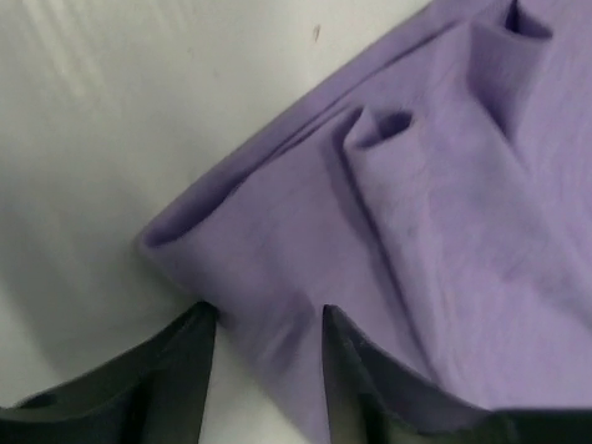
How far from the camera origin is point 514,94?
17.5 cm

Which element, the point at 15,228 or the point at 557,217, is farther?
the point at 557,217

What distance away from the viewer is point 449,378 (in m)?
0.213

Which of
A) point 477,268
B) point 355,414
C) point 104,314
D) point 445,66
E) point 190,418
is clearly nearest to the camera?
point 355,414

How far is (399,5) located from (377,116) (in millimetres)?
35

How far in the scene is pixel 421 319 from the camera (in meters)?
0.189

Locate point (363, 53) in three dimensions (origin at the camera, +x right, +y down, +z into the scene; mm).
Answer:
(21, -51, 153)

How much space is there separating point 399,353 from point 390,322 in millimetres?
17

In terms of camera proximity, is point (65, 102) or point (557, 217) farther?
point (557, 217)

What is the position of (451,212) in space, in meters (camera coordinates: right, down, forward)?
(0.060, -0.003, 0.191)

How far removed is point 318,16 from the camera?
0.143 meters

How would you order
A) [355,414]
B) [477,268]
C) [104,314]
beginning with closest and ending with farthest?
1. [355,414]
2. [104,314]
3. [477,268]

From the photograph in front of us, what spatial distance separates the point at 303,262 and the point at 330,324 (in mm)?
38

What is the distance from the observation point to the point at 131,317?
137 millimetres

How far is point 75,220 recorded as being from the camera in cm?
12.2

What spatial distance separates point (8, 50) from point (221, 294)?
0.081 m

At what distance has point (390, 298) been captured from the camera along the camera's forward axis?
0.185 meters

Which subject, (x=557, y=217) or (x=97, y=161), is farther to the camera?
(x=557, y=217)

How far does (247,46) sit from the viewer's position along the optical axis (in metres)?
0.134

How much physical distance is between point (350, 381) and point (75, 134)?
85mm

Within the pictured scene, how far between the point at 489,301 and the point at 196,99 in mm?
168

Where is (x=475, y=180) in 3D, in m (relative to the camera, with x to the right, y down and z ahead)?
(0.068, -0.016, 0.189)

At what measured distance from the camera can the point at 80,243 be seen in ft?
0.407
